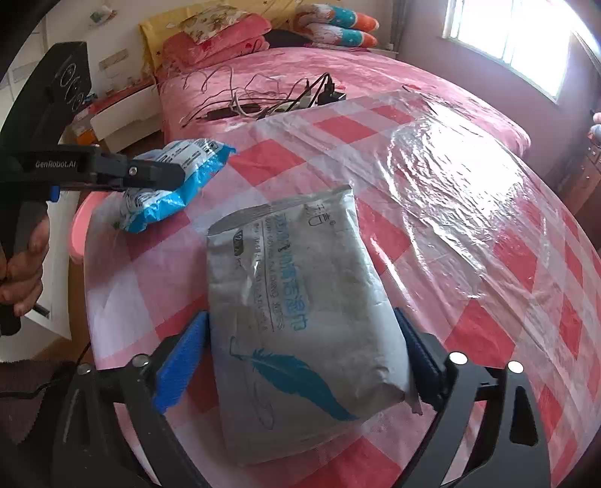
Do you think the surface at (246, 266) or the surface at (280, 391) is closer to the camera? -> surface at (280, 391)
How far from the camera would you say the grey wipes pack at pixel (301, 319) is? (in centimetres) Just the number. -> 8.7
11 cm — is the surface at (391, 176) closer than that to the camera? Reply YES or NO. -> NO
